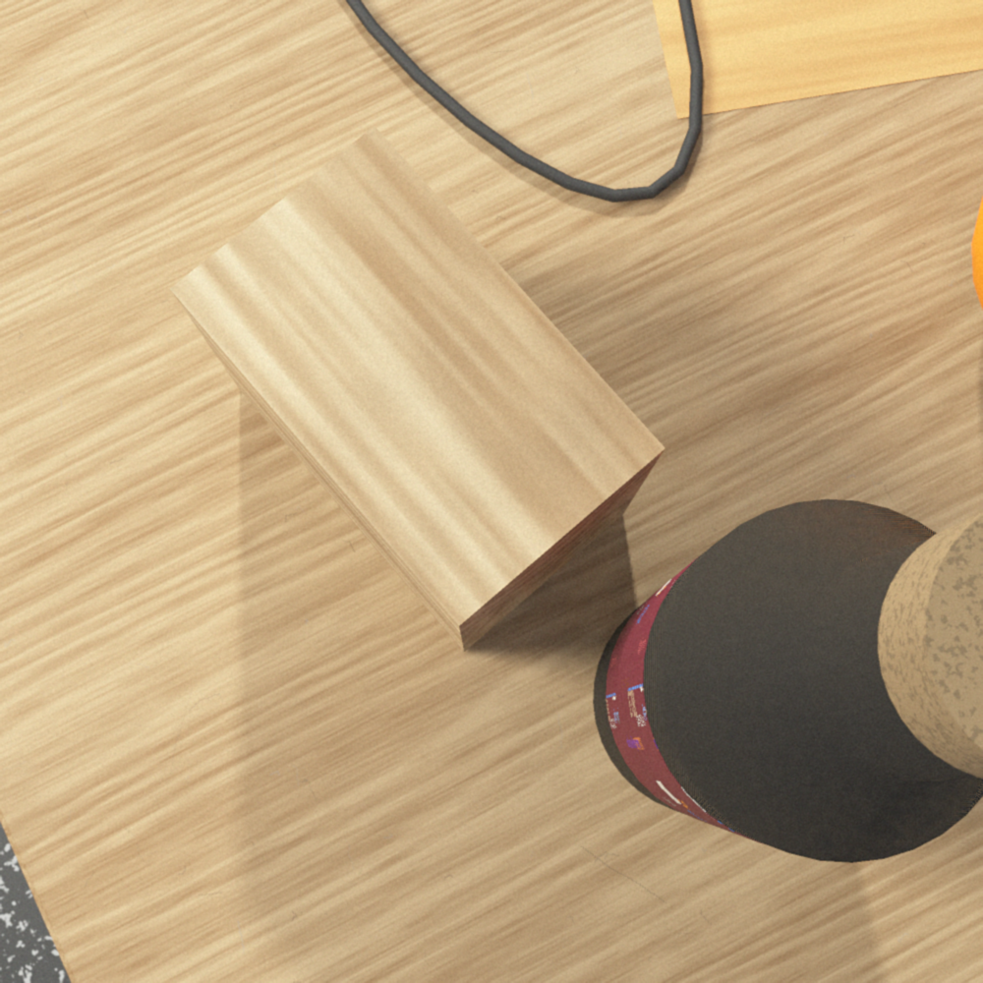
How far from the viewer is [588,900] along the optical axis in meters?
0.357

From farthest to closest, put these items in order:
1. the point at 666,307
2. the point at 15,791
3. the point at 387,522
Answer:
the point at 666,307
the point at 15,791
the point at 387,522

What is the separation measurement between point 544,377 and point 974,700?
16.4cm

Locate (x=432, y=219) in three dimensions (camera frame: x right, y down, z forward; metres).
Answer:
(-0.013, -0.058, 0.298)

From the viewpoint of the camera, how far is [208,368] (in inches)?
15.01

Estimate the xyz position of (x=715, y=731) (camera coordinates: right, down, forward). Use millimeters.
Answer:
(35, 37, 215)

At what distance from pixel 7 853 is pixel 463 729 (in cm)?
88.1

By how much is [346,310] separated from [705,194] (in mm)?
141

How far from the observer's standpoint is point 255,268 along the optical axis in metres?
0.296

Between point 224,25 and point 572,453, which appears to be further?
point 224,25

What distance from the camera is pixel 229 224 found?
1.275ft

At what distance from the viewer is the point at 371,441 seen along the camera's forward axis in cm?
28.9

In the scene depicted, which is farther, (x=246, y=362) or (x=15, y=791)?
(x=15, y=791)

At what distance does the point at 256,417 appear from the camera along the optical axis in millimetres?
379

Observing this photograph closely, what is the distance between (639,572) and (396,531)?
0.347ft

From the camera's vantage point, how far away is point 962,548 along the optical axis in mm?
141

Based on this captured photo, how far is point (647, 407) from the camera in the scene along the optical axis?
380 millimetres
